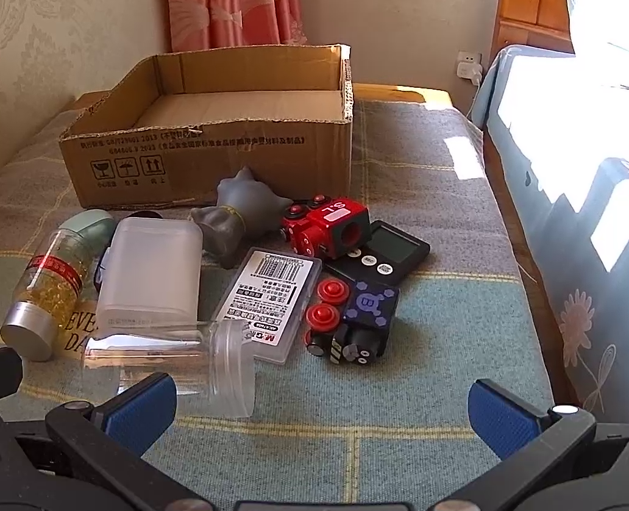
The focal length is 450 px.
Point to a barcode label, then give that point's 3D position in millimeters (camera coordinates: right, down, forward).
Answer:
(269, 297), at (-30, 28, 299)

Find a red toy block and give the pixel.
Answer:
(330, 225)

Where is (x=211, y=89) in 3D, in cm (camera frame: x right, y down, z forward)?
(-13.6, -22.0, 56.2)

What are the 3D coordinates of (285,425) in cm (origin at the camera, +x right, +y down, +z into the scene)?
(-1.6, 9.4, 24.1)

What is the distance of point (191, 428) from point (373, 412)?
10.4 cm

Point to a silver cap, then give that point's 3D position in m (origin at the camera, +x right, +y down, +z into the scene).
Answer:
(31,331), at (-0.181, 0.047, 0.247)

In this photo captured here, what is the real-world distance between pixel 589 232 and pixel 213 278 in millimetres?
711

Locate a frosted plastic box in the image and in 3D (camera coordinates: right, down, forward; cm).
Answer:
[153, 271], at (-10.1, 1.0, 27.2)

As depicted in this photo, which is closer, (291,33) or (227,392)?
(227,392)

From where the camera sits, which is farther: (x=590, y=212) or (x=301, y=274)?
(x=590, y=212)

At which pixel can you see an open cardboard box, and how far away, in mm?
(216, 155), 358 mm

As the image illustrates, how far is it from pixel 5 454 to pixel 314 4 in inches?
62.80

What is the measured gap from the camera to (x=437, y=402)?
0.820 ft

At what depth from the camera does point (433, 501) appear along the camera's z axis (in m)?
0.202

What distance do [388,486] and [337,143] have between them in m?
0.249

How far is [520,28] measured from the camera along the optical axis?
1201 millimetres

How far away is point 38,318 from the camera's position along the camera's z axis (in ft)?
0.834

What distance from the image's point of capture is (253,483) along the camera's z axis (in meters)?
0.214

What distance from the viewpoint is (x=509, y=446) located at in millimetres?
103

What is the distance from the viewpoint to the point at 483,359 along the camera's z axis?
0.893 ft

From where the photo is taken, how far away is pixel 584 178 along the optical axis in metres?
0.767

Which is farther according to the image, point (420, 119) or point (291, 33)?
point (291, 33)

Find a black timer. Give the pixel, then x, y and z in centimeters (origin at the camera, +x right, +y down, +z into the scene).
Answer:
[381,253], at (5.0, -0.2, 33.4)
